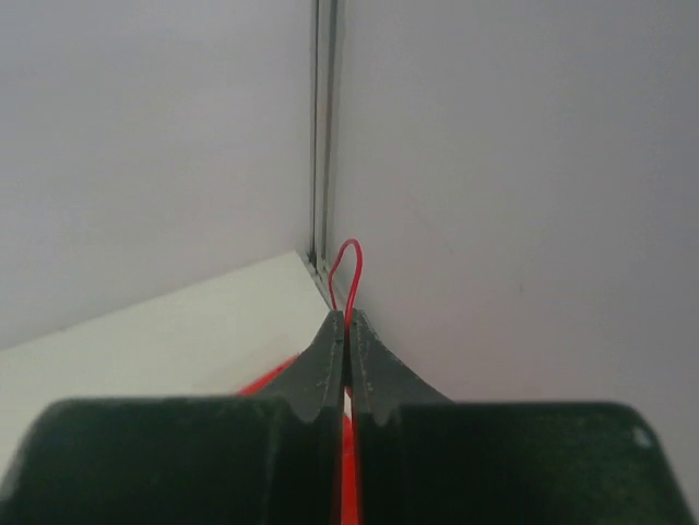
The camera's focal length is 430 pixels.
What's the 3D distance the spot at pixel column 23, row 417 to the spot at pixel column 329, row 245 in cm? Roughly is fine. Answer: 53 cm
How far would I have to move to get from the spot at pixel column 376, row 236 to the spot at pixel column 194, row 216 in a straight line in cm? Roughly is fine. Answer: 27 cm
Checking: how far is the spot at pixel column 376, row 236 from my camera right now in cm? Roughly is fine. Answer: 61 cm
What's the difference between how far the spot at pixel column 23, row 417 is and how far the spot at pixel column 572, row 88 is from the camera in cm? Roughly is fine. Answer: 31 cm
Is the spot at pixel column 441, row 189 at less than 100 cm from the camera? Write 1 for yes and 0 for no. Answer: 1
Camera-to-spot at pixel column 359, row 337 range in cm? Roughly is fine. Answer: 11 cm
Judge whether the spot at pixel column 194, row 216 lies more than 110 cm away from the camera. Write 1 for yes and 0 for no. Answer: 0
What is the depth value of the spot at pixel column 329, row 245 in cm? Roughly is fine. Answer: 80 cm
